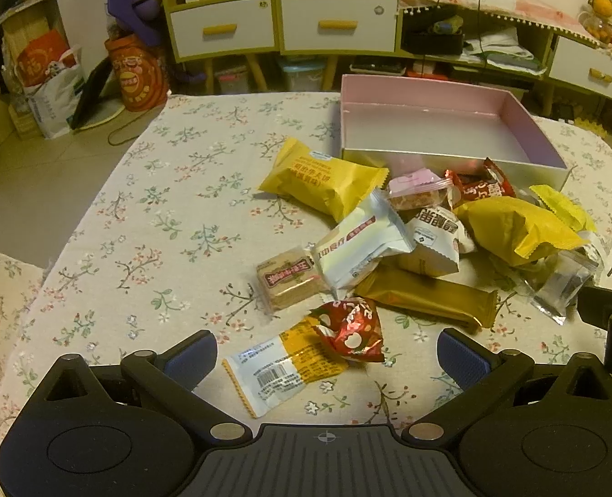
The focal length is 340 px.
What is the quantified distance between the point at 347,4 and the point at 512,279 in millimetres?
1004

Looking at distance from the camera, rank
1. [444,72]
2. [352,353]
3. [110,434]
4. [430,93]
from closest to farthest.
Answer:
[110,434] < [352,353] < [430,93] < [444,72]

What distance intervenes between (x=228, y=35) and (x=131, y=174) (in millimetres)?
864

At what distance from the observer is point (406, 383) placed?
214 millimetres

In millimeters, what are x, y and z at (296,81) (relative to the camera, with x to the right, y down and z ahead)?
(-41, -610, 1141)

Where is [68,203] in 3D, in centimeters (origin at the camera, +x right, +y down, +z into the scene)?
(-81.4, -15.3, 94.7)

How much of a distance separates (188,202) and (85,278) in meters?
0.14

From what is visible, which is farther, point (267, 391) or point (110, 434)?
point (267, 391)

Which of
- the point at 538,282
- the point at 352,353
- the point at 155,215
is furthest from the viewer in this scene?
the point at 155,215

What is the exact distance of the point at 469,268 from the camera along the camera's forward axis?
26.6 centimetres

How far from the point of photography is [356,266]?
9.87 inches

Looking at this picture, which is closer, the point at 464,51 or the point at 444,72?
the point at 464,51

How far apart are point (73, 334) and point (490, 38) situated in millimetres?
1330

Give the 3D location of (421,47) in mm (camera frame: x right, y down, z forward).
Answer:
(372, -666, 933)

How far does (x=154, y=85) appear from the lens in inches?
47.49

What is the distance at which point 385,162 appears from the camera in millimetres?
311

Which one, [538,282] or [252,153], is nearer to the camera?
[538,282]

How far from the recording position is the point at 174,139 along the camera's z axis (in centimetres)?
44.8

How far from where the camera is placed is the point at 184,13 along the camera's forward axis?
3.004 ft

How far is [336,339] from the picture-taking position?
0.21m

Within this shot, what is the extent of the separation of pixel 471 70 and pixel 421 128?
82.8cm

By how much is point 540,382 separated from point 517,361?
0.01 meters

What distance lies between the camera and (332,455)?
0.177 ft
